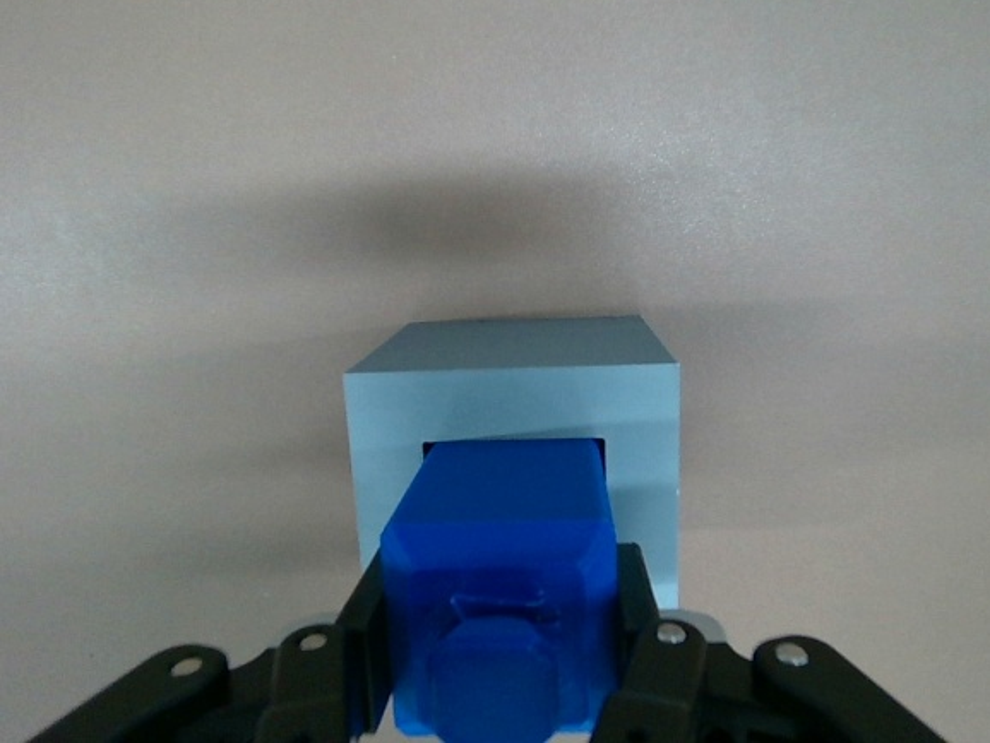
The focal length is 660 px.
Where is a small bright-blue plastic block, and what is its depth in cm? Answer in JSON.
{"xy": [500, 538], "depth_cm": 13.2}
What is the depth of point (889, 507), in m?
0.27
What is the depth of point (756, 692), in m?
0.10
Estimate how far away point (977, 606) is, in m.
0.28
